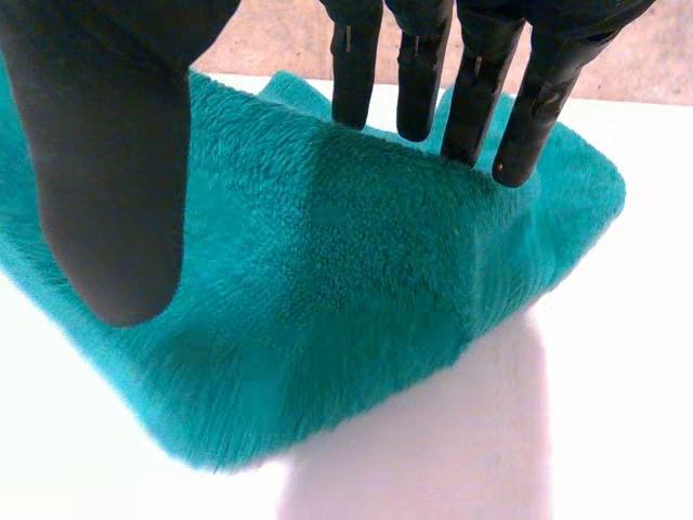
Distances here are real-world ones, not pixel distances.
[INFO] the spot at (597, 81)–the spot at (288, 40) distance: 46.0 cm.
[INFO] the spot at (612, 63) to the spot at (666, 72) dist: 6.8 cm.
[INFO] the spot at (313, 79) range from camera: 69.6 cm.
[INFO] the spot at (628, 114) distance from the spot at (227, 48): 60.7 cm.
[INFO] the spot at (288, 40) z distance from camera: 67.5 cm.
